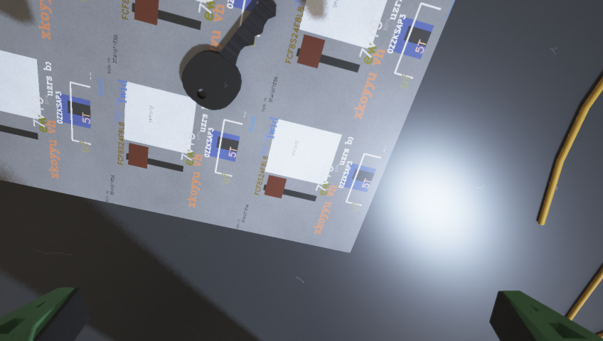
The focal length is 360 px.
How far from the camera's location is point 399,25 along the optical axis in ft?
0.44

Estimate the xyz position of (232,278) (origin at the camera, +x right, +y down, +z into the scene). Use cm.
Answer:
(-4.5, 7.0, 23.0)

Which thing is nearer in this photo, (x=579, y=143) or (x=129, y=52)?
(x=129, y=52)

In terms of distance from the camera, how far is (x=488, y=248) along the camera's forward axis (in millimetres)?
218

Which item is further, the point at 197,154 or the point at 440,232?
the point at 440,232

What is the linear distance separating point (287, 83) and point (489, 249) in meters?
0.16

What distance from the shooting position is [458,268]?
0.23m

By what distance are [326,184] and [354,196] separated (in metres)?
0.01

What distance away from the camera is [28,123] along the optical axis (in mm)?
153

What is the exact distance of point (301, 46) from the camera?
0.14 metres

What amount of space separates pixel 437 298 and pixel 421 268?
0.03 metres

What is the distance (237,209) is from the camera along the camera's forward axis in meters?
0.17

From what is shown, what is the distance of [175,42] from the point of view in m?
0.14

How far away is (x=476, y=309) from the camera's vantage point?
242 mm

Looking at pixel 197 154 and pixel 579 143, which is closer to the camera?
pixel 197 154

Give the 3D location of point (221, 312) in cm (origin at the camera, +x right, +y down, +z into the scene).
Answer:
(-5.5, 9.7, 24.4)

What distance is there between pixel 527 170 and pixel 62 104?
228 mm

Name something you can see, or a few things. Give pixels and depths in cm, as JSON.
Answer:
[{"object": "key", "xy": [222, 65], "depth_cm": 13.8}, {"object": "book", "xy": [188, 158], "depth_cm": 16.0}]
